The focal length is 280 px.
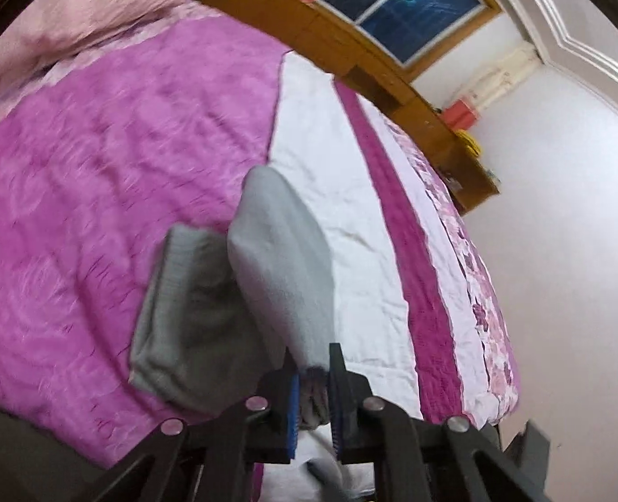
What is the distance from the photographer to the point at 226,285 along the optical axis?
219 millimetres

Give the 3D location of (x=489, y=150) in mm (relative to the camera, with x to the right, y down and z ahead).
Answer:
(1732, -1019, 2109)

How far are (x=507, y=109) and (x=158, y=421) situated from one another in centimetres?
325.7

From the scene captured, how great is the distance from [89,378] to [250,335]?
133mm

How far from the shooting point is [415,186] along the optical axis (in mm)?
908

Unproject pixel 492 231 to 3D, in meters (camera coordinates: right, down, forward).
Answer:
(1.515, -0.198, 1.910)

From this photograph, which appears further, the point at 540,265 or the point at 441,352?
the point at 540,265

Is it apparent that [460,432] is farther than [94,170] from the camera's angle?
No

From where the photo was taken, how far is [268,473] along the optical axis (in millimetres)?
166

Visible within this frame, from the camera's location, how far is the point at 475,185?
2.116 metres

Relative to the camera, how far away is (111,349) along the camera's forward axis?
0.146 m

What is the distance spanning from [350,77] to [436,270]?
2.086 meters

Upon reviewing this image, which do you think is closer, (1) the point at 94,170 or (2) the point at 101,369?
(2) the point at 101,369

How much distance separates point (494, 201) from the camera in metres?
1.962

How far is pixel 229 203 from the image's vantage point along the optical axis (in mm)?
319

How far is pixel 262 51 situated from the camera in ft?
2.666

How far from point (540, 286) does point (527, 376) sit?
2.085ft
